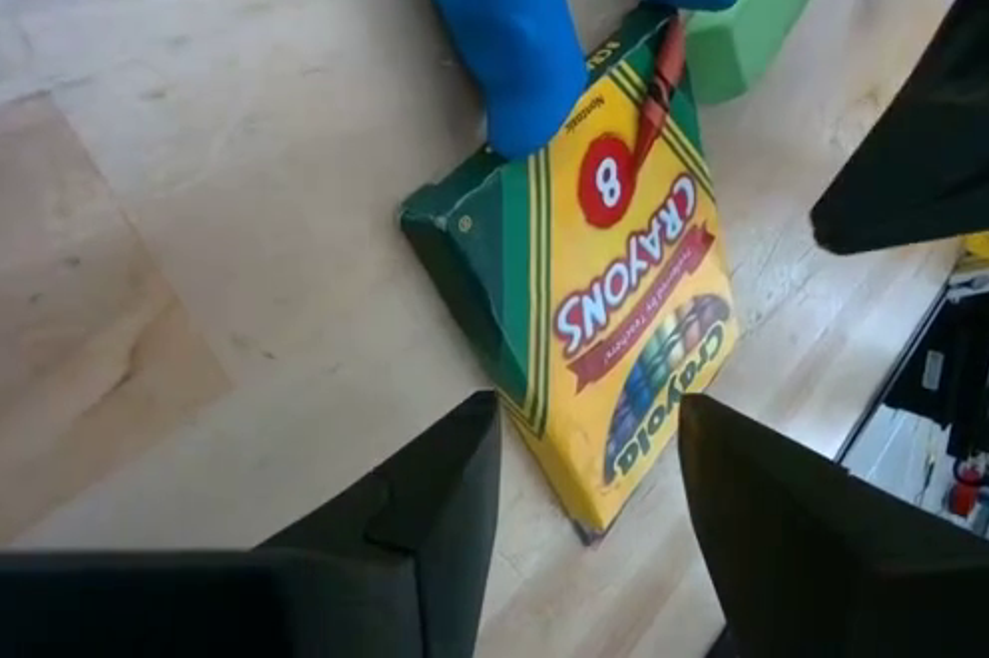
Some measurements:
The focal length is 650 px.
<question>With pixel columns counted from the left edge, is the centre column minus the green eraser block at (736, 36)'s column positive or negative?</question>
<answer>Negative</answer>
<question>If the green eraser block at (736, 36) gets towed away from the middle of the image, which side goes last, right or left?</question>
<answer>Left</answer>
